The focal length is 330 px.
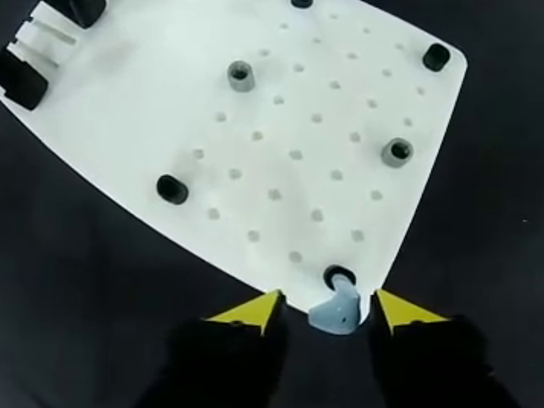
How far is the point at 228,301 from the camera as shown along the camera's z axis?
0.141 m

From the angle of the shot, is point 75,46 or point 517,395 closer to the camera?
point 517,395

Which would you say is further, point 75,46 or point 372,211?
point 75,46

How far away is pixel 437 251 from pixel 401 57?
0.102m

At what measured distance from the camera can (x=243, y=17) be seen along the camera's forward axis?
15.3cm

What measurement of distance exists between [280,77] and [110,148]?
0.093 meters

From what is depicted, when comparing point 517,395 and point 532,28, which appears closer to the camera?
point 517,395

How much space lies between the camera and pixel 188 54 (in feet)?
0.499

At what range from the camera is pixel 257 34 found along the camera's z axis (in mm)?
152

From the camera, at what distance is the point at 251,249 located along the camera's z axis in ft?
0.455

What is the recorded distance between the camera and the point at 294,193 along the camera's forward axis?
140mm

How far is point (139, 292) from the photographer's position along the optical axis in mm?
144

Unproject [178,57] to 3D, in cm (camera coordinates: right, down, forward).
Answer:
(-5.2, -7.4, 15.2)

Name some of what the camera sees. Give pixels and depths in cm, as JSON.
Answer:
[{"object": "earbud", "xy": [335, 310], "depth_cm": 10.4}]

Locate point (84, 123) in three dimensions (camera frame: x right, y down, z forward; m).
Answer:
(-0.104, -0.040, 0.151)

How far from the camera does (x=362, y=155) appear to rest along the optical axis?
5.54 inches

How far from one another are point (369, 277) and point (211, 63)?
0.416 ft

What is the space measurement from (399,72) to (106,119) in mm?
154
